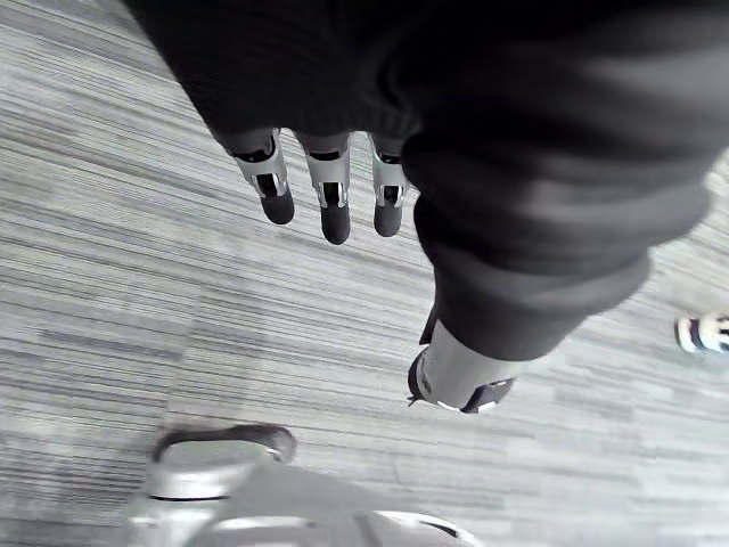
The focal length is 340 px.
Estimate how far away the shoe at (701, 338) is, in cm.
84.5
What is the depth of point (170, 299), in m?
0.45
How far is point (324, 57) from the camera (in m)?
0.06
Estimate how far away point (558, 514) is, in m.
0.63
